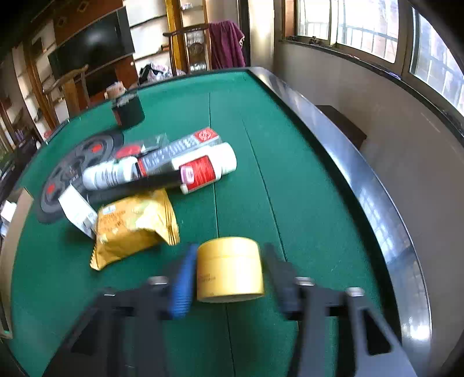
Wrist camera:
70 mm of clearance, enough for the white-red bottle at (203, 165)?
Yes.

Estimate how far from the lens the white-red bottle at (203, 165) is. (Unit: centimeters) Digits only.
15.4

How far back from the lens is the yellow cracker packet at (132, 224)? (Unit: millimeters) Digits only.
124

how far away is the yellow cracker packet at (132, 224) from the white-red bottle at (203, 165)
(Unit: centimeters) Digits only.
7.8

